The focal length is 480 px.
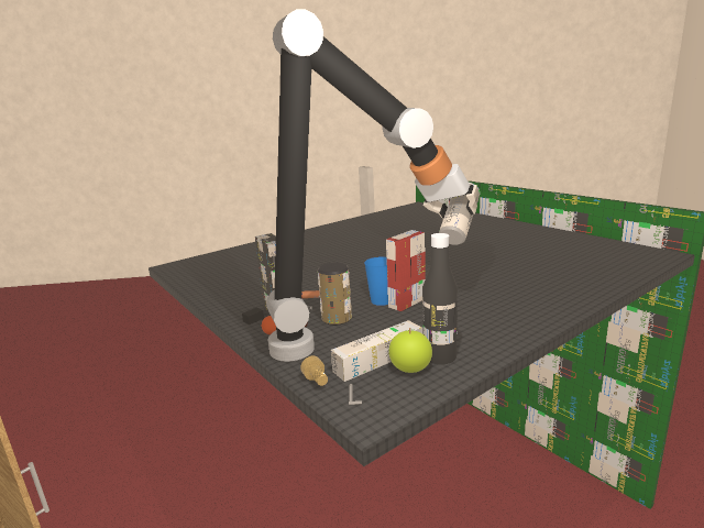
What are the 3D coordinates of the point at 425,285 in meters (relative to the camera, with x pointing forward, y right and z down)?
(0.835, 0.127, 0.037)

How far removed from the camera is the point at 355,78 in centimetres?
78.9

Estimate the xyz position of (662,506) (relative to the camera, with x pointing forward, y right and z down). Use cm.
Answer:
(159.3, 102.6, 80.1)

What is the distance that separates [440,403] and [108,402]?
6.944 feet

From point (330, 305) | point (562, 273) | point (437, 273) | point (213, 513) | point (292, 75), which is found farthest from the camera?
point (213, 513)

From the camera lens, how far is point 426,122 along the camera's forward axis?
2.721ft

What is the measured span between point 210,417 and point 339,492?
0.757 m

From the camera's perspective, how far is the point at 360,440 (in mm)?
687

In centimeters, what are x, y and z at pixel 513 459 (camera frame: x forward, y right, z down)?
(183.3, 61.2, 74.1)

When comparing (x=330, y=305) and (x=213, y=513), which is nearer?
(x=330, y=305)

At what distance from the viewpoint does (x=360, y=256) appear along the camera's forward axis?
1.449m

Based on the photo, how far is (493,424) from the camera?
202.8 centimetres

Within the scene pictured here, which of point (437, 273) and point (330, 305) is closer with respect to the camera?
point (437, 273)

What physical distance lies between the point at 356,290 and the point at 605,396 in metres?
1.005

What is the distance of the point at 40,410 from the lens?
90.96 inches

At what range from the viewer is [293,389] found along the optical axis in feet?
2.673

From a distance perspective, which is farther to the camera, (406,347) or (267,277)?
(267,277)

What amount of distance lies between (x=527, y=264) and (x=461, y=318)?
15.18 inches

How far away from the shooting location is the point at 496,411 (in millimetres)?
2037

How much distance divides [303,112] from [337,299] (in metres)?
0.392

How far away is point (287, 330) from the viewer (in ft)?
2.893

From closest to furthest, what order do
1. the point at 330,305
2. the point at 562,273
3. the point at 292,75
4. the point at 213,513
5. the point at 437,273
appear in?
the point at 292,75 → the point at 437,273 → the point at 330,305 → the point at 562,273 → the point at 213,513

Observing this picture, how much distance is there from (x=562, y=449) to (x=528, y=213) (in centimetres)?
89.7
